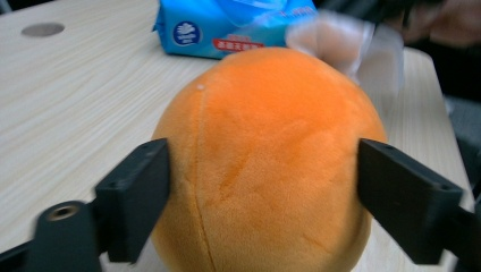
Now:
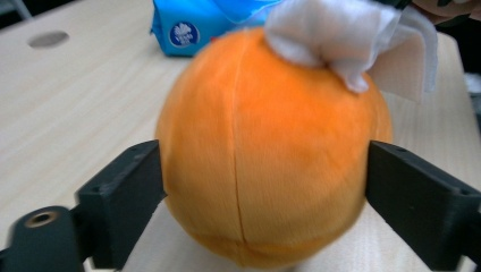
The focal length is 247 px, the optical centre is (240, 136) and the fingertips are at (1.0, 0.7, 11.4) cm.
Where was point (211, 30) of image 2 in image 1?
[214, 31]
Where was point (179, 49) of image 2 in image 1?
[181, 47]
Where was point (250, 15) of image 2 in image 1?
[252, 20]
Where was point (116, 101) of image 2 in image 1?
[116, 93]
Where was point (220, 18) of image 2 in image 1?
[223, 21]
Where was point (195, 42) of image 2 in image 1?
[197, 42]
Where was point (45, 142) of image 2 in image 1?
[42, 129]
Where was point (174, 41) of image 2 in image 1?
[176, 39]
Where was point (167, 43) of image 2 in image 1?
[169, 41]
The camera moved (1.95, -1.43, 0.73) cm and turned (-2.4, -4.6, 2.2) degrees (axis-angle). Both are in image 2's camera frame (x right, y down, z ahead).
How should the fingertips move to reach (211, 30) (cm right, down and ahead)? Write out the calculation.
Same point in image 1: (214, 31)
Lens distortion: small
Without the rotation = (214, 31) rotated by (2.4, 4.6, -2.2) degrees = (229, 20)
Parallax in x = 229 − 211 = 18 px
Pixels from centre = 229 − 240 = -11 px
Depth = (focal length × move right − pixels from centre × move ahead) / parallax = (247 × 1.95 − (-11) × 0.73) / 18 = (481.65 − (-8.03)) / 18 = 489.68 / 18 = 27.2 cm
Right of the camera = (x − centre x) × depth / focal length = (211 − 240) × 27.2 / 247 = -3.2 cm
Down from the camera = (y − centre y) × depth / focal length = (30 − 136) × 27.2 / 247 = -11.7 cm
From the fingertips = (right, down, depth) − fingertips = (-3.2, -11.7, 27.2) − (1.0, 0.7, 11.4) = (-4.2, -12.4, 15.8) cm
Between the fingers? no
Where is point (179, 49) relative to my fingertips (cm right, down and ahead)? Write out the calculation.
Same point in image 1: (181, 47)
Lens distortion: small
Without the rotation = (181, 47) rotated by (2.4, 4.6, -2.2) degrees = (197, 39)
Parallax in x = 197 − 179 = 18 px
Pixels from centre = 197 − 240 = -43 px
Depth = (focal length × move right − pixels from centre × move ahead) / parallax = (247 × 1.95 − (-43) × 0.73) / 18 = (481.65 − (-31.39)) / 18 = 513.04 / 18 = 28.5 cm
Right of the camera = (x − centre x) × depth / focal length = (179 − 240) × 28.5 / 247 = -7.0 cm
Down from the camera = (y − centre y) × depth / focal length = (49 − 136) × 28.5 / 247 = -10.0 cm
From the fingertips = (right, down, depth) − fingertips = (-7.0, -10.0, 28.5) − (1.0, 0.7, 11.4) = (-8.0, -10.7, 17.1) cm
Between the fingers? no
